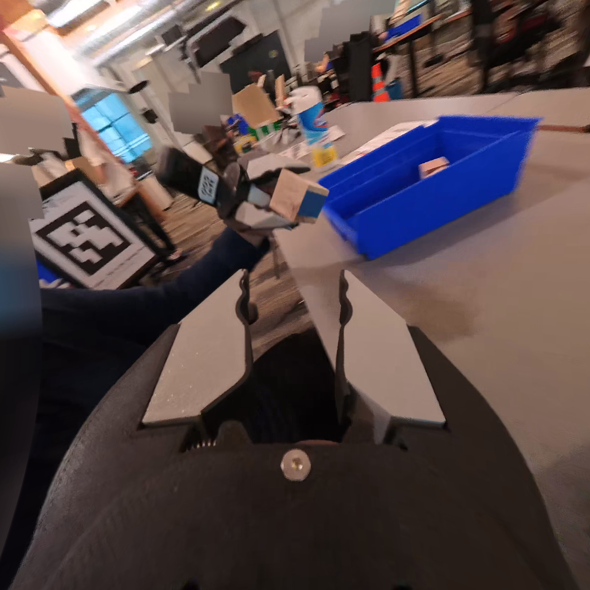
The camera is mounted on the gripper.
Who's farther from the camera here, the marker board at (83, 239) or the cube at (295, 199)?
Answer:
The marker board.
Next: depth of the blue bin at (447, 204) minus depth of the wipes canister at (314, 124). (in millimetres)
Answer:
About -371 millimetres.
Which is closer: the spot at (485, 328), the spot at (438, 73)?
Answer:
The spot at (485, 328).
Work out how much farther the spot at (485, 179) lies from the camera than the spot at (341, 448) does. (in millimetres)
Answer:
About 328 millimetres.
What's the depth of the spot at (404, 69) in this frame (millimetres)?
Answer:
About 4391 millimetres.
